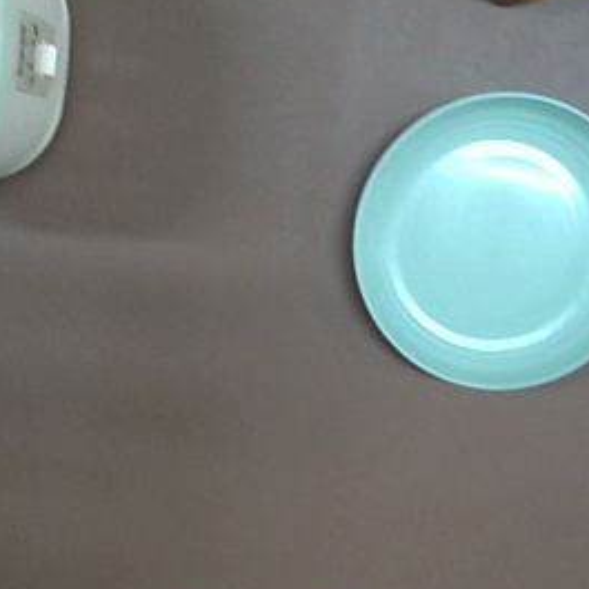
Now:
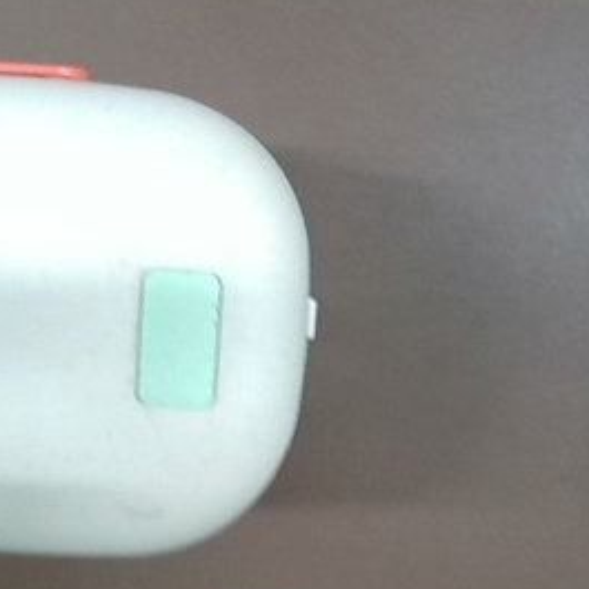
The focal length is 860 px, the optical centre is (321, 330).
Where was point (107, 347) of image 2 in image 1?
out of view
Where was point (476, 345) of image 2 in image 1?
[215, 113]
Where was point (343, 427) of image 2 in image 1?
[109, 172]
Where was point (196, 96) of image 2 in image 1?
out of view
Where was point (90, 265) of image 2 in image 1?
out of view
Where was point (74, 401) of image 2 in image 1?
out of view
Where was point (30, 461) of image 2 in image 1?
out of view
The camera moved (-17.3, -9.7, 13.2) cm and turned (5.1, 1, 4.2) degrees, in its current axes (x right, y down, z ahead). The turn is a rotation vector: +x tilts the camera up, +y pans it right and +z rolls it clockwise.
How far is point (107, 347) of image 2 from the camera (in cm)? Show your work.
In image 1: out of view, so can't triangulate
Depth by eye ≈ 27.2 cm
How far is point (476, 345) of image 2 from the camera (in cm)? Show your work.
In image 1: (215, 113)
Lens distortion: small
Without the rotation = (215, 113) rotated by (-5.1, -1, -4.2) degrees = (189, 201)
Disparity in x = 189 - 476 = -287 px
Pixels from centre = 189 - 321 = -132 px
Depth = (focal length * move right - pixels from centre * move ahead) / disparity = (860 * (-17.3) - (-132) * 13.2) / (-287) = (-14878 - (-1742.4)) / (-287) = -13135.6 / (-287) = 45.8 cm
